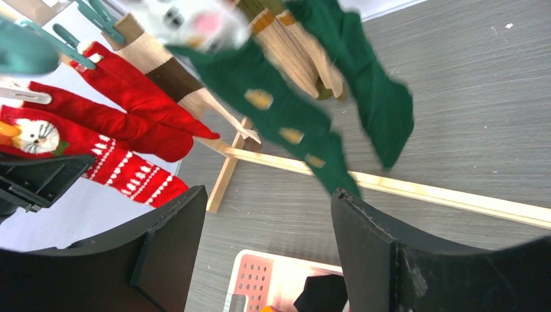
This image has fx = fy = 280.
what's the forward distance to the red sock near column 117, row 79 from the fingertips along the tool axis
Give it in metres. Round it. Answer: 0.24 metres
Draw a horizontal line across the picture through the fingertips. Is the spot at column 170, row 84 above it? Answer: yes
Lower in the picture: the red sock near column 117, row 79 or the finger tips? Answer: the finger tips
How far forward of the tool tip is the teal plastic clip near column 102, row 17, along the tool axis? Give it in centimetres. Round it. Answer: 27 centimetres
